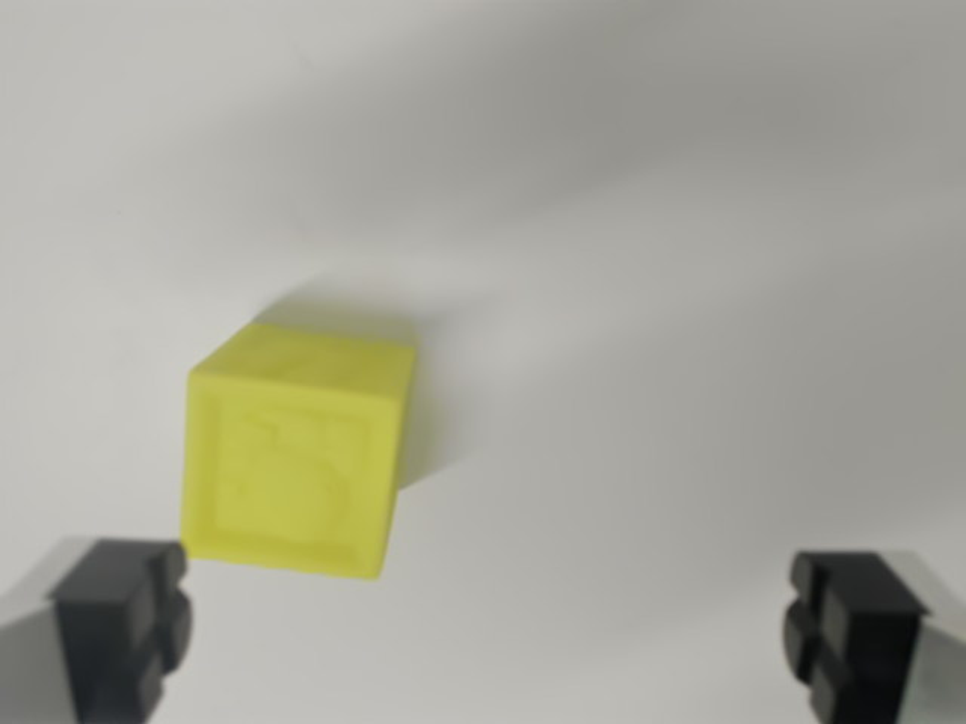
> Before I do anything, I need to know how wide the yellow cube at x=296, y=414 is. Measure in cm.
6 centimeters, roughly.
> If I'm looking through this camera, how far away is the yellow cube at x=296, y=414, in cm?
Depth: 20 centimeters.
